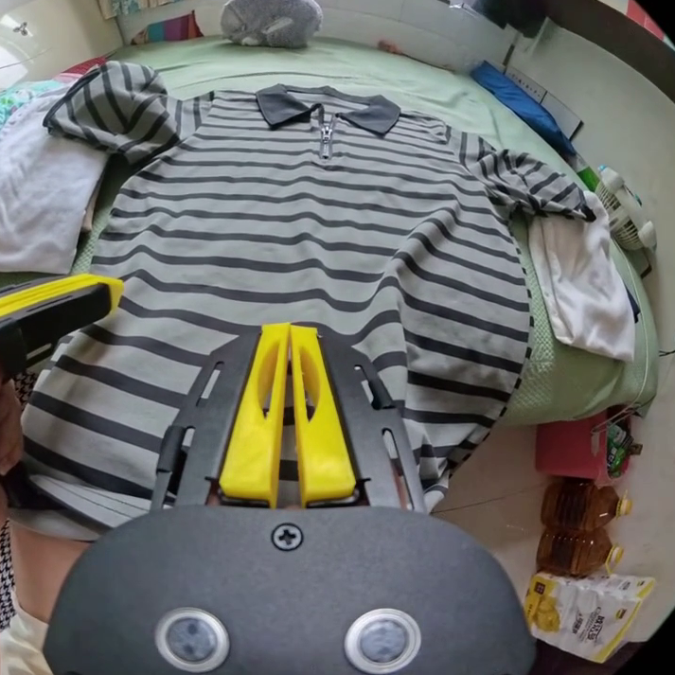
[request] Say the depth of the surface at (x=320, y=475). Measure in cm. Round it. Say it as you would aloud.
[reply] Six centimetres
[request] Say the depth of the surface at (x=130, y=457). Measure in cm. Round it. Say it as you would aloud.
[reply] Fourteen centimetres
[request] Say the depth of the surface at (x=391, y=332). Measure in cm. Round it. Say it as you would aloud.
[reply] Twenty-two centimetres
